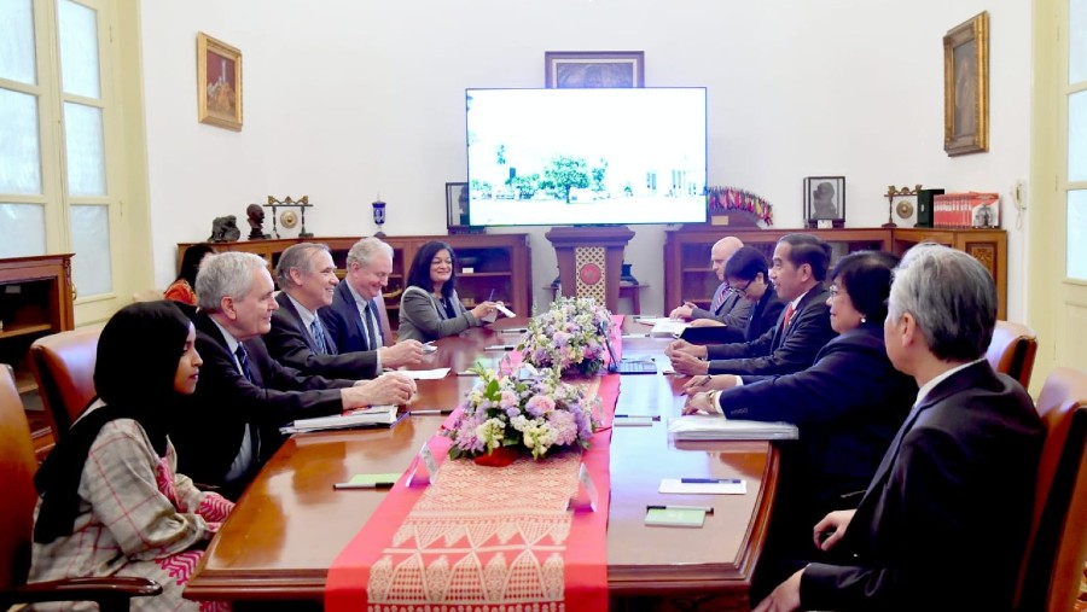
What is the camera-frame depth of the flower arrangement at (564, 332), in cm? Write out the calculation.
Edges: (516, 347), (609, 347)
Real size across the line of sight ≈ 35.0 cm
Apparent size = 609 − 516 = 93 px
Focal length ≈ 990 px
Depth = focal length × real size ÷ apparent size = 990 × 35.0 ÷ 93 = 372.6 cm
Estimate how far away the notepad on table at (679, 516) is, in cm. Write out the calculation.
Edges: (645, 516), (705, 518)
Real size across the line of sight ≈ 12.2 cm
Apparent size = √((705 − 645)² + (518 − 516)²) = 60 px
Depth = focal length × real size ÷ apparent size = 990 × 12.2 ÷ 60 = 201.3 cm
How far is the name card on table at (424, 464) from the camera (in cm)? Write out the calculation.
Edges: (427, 442), (412, 487)
Real size across the line of sight ≈ 10.8 cm
Apparent size = √((427 − 412)² + (487 − 442)²) = 47 px
Depth = focal length × real size ÷ apparent size = 990 × 10.8 ÷ 47 = 227.5 cm
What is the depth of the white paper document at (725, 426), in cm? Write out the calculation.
Edges: (668, 427), (798, 428)
Real size across the line of sight ≈ 35.5 cm
Apparent size = √((798 − 668)² + (428 − 427)²) = 130 px
Depth = focal length × real size ÷ apparent size = 990 × 35.5 ÷ 130 = 270.3 cm
